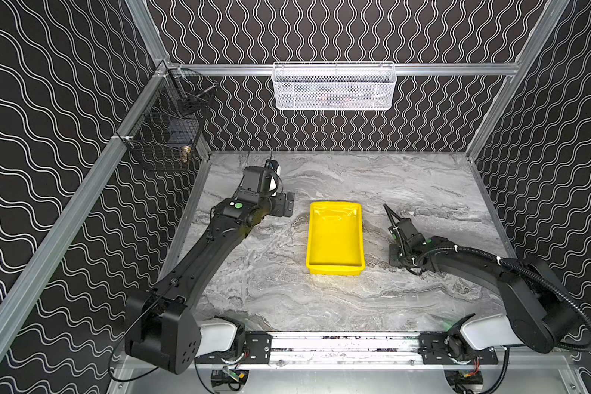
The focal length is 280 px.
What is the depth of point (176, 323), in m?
0.393
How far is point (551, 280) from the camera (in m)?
0.465
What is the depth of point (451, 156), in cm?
121.9
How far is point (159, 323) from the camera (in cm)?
45.3
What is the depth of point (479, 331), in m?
0.600
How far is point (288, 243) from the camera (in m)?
0.962
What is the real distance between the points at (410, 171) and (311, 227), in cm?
51.6
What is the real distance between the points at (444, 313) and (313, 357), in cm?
40.1
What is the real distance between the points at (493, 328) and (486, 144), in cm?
83.7
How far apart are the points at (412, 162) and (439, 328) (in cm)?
64.8
